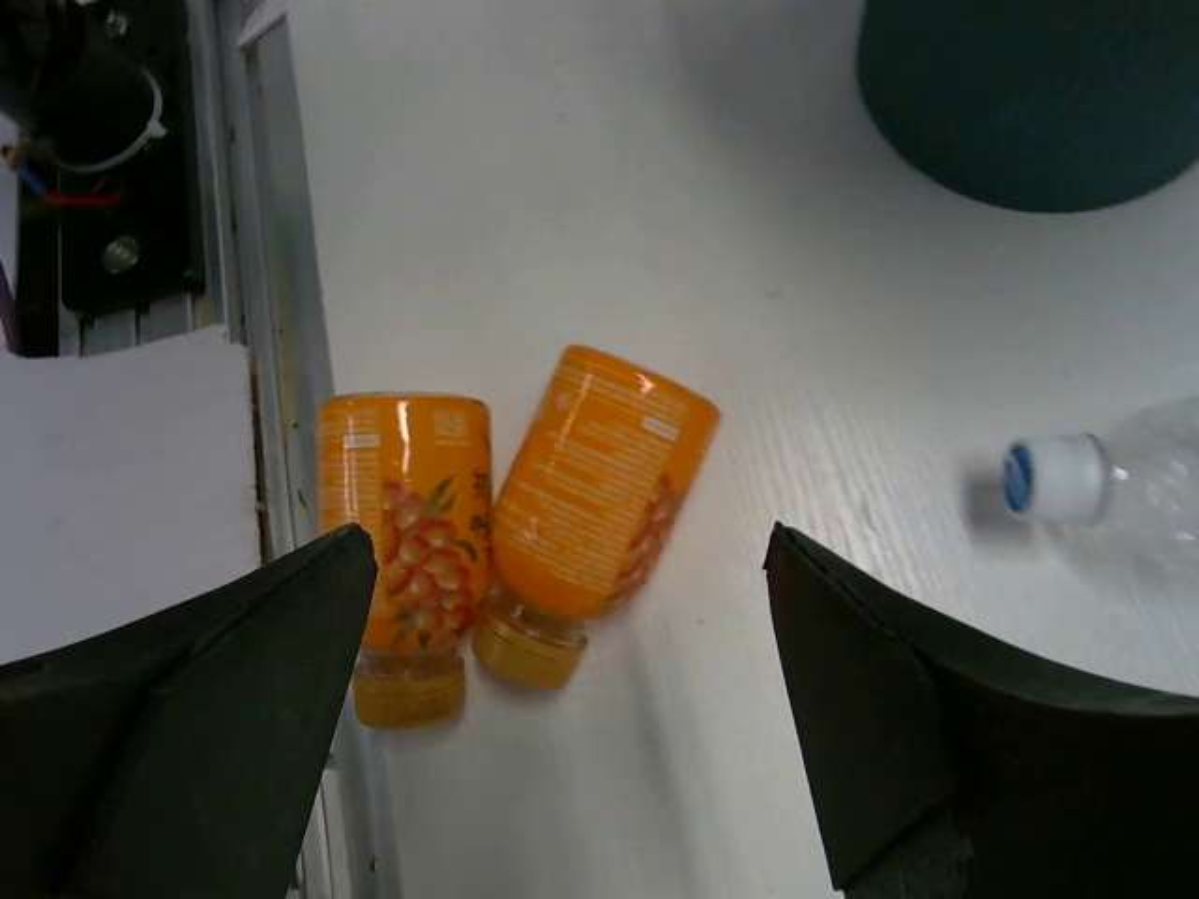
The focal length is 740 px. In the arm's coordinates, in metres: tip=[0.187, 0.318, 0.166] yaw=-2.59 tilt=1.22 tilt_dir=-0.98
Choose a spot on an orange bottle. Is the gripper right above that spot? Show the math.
Orange bottle: at (606, 467)
Where the gripper would land: (616, 612)
Offset right in the image ≈ -0.002 m
Offset up in the image ≈ 0.045 m
Image right, in the arm's axes = (cos(yaw), sin(yaw)) = (cos(-2.59), sin(-2.59)) = (-0.852, -0.524)
Image up, in the arm's axes = (-sin(yaw), cos(yaw)) = (0.524, -0.852)
Move = offset right × image right + offset up × image up = -0.002 × (-0.852, -0.524) + 0.045 × (0.524, -0.852) = (0.025, -0.037) m
Target = tip + move = (0.187, 0.318) + (0.025, -0.037) = (0.212, 0.281) m
Distance to move = √(0.025² + (-0.037)²) = 0.045 m
Lined up (within 0.02 m)? 0.045 ≥ 0.02, so no
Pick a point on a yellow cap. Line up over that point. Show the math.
Yellow cap: at (518, 656)
Where the gripper would land: (616, 612)
Offset right in the image ≈ -0.036 m
Offset up in the image ≈ -0.014 m
Image right, in the arm's axes = (cos(yaw), sin(yaw)) = (cos(-2.59), sin(-2.59)) = (-0.852, -0.524)
Image up, in the arm's axes = (-sin(yaw), cos(yaw)) = (0.524, -0.852)
Move = offset right × image right + offset up × image up = -0.036 × (-0.852, -0.524) + (-0.014) × (0.524, -0.852) = (0.023, 0.031) m
Target = tip + move = (0.187, 0.318) + (0.023, 0.031) = (0.210, 0.349) m
Distance to move = √(0.023² + 0.031²) = 0.039 m
Already lined up (within 0.02 m)? 0.039 ≥ 0.02, so no
